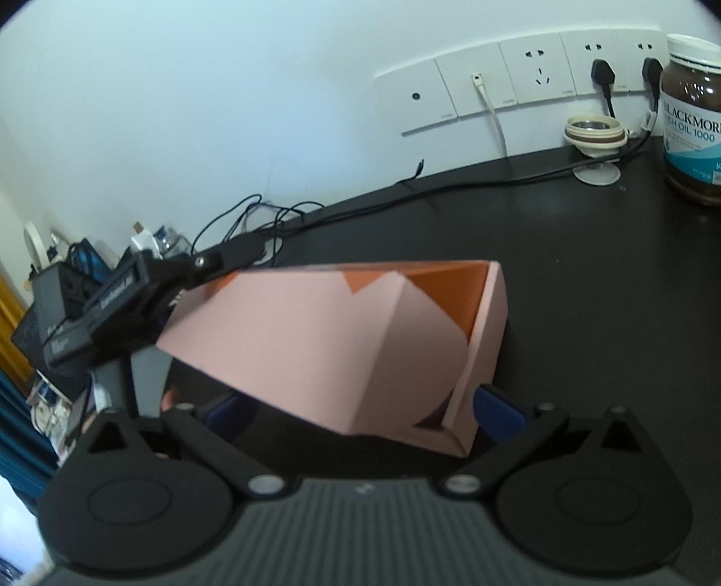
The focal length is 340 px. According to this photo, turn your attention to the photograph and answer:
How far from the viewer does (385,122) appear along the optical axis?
0.405 metres

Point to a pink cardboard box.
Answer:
[343,343]

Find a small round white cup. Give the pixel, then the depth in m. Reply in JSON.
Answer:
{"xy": [595, 135], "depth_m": 0.271}

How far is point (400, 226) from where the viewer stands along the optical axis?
38.0cm

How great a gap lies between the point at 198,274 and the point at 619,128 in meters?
0.436

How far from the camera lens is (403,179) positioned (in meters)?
0.464

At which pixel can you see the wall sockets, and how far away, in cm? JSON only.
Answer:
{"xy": [541, 77], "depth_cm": 29.2}

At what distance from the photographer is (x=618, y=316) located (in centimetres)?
18.4

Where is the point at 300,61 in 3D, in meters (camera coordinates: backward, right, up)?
(-0.356, -0.084, 0.334)

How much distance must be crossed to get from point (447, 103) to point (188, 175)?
0.477 m

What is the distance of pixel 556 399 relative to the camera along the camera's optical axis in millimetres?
176

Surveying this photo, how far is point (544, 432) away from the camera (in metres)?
0.070

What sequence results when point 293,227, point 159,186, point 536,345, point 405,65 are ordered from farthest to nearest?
point 159,186 > point 293,227 > point 405,65 > point 536,345

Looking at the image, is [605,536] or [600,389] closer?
[605,536]

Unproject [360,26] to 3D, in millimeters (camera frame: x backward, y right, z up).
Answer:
(-307, -3, 350)

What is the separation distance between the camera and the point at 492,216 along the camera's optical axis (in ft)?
1.035

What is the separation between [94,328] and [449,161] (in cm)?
44.7

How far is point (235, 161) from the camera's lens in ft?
1.652

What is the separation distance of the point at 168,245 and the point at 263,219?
0.259 meters

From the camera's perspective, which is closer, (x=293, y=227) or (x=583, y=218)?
(x=583, y=218)

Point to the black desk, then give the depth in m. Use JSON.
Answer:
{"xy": [586, 253], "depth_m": 0.231}
